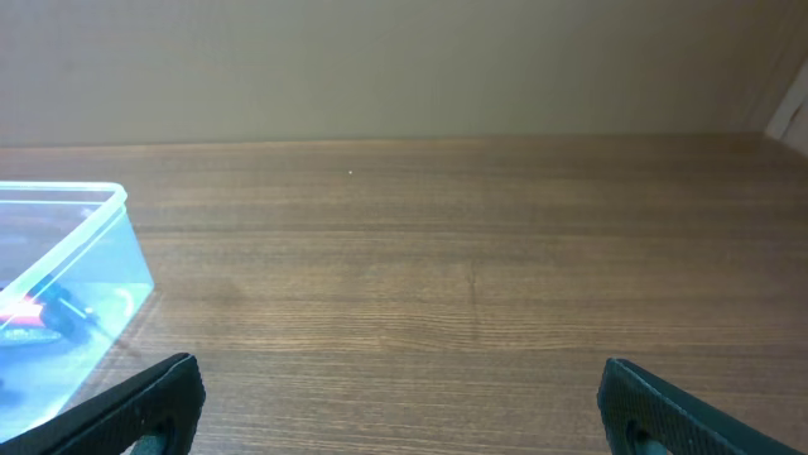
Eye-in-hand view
L/R of the container at 77,285 w.r.t. gripper:
Left
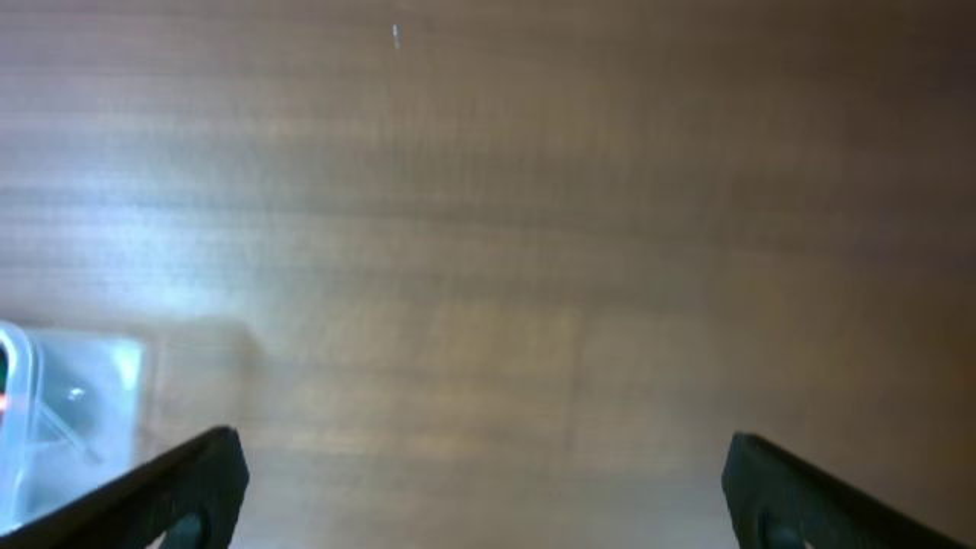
L/R of the container at 69,371 w.r.t. gripper:
Left
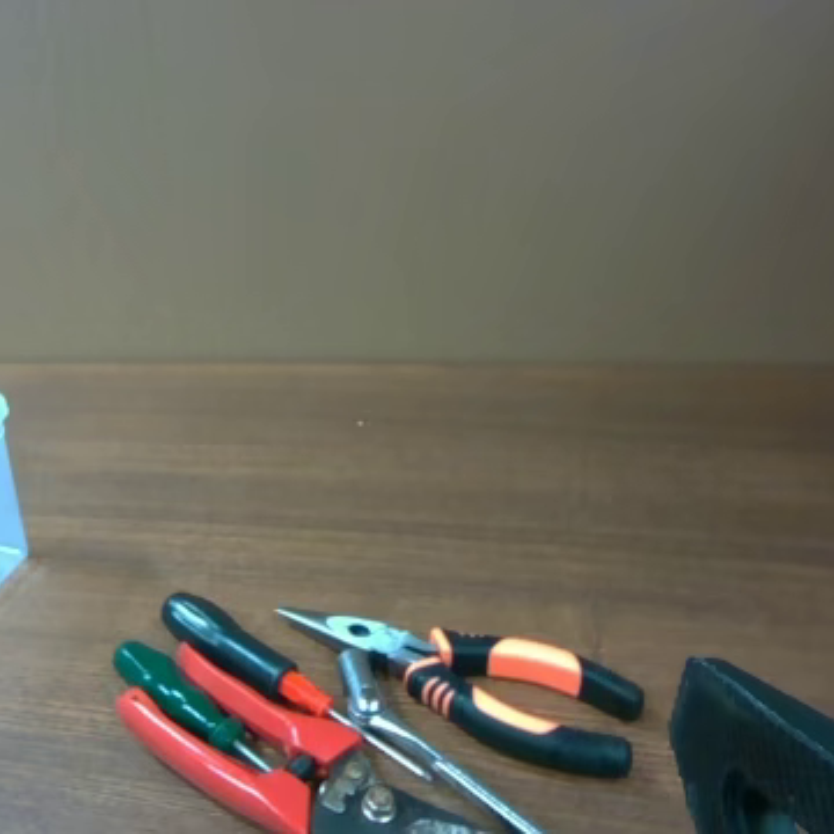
L/R of the red pliers at 260,795 w.r.t. gripper:
Left
